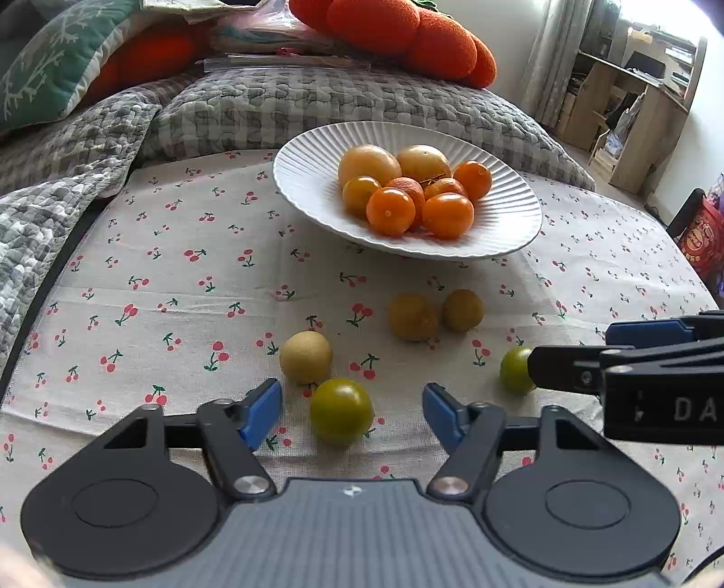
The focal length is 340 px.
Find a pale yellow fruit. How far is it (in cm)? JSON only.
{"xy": [307, 357], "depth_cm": 16.0}
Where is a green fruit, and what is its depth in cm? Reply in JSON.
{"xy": [342, 410], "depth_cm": 13.9}
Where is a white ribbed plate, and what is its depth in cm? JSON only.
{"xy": [316, 190], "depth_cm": 23.8}
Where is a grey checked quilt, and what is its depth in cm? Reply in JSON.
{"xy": [271, 104], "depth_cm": 30.6}
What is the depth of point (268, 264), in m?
0.22
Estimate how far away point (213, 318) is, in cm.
19.2
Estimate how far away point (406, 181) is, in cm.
22.6
